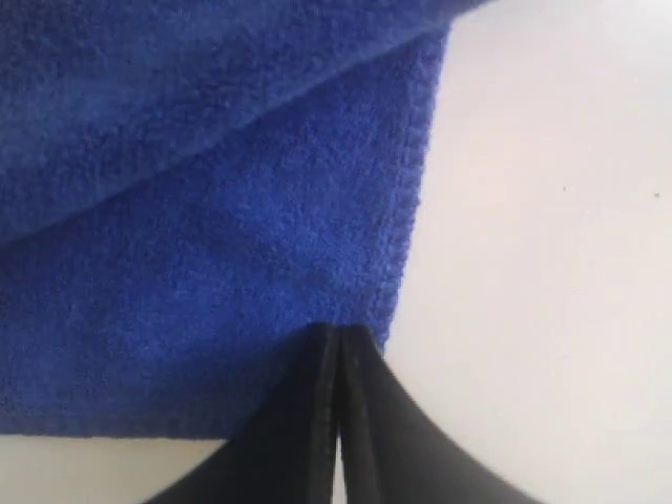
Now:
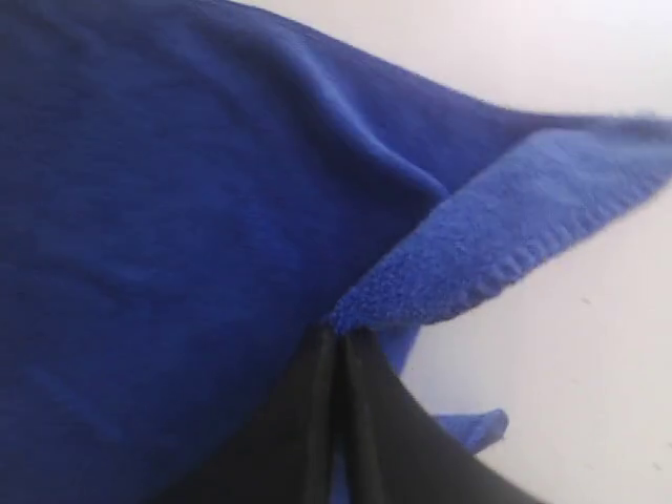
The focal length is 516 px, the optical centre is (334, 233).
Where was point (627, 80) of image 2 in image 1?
out of view
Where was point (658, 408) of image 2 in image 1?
out of view
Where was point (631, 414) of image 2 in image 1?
out of view
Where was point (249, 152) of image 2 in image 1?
out of view
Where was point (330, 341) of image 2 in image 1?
on the gripper
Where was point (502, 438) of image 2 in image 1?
out of view
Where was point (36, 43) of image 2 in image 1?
out of view
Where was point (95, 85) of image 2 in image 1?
out of view
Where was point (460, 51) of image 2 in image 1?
out of view
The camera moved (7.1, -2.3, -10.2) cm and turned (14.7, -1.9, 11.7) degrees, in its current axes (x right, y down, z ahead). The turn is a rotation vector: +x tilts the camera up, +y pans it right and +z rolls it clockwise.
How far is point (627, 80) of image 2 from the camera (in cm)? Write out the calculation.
Same point in image 1: out of view, so can't triangulate
Estimated depth ≈ 23.0 cm
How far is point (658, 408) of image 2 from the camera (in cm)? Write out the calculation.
Same point in image 1: out of view, so can't triangulate
Estimated depth ≈ 23.1 cm
